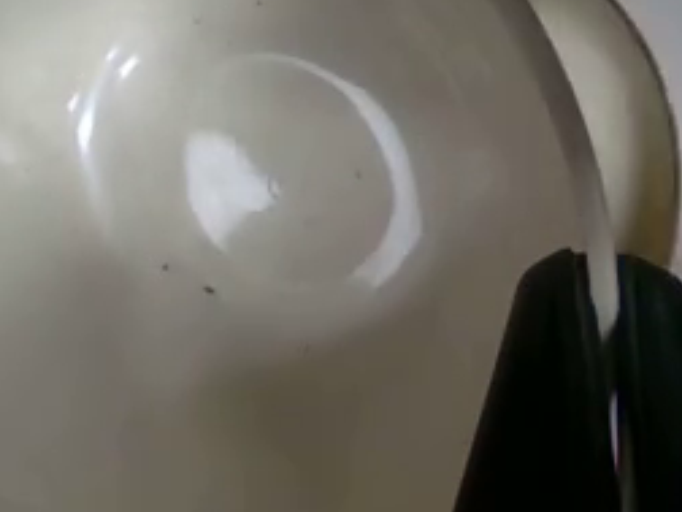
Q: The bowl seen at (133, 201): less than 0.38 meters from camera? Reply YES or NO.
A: YES
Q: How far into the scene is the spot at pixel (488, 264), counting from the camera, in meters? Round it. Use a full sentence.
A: Relative to the camera, the spot at pixel (488, 264) sits at a depth of 0.16 meters.
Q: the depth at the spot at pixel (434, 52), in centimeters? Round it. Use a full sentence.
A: The camera is separated from the spot at pixel (434, 52) by 16 centimeters.
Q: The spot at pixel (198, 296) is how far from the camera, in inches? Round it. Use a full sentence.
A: Seen from the camera, the spot at pixel (198, 296) lies at a depth of 8 inches.
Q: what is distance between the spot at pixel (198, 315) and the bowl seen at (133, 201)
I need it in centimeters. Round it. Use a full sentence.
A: The segment joining the spot at pixel (198, 315) and the bowl seen at (133, 201) has a length of 3 centimeters.
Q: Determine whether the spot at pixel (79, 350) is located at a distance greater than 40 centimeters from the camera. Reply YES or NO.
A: NO
